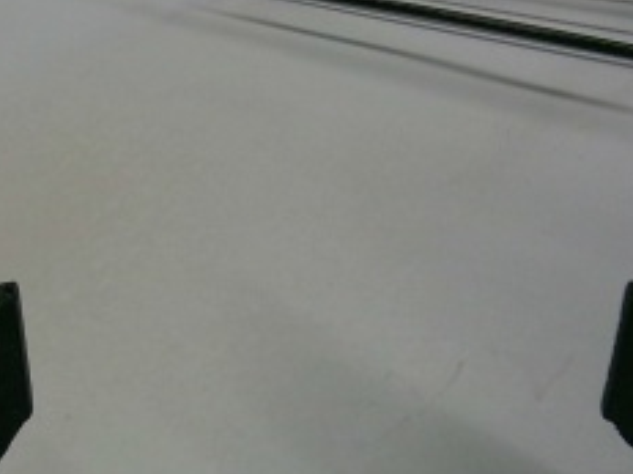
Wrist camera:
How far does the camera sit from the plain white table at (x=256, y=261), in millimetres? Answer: 186mm.
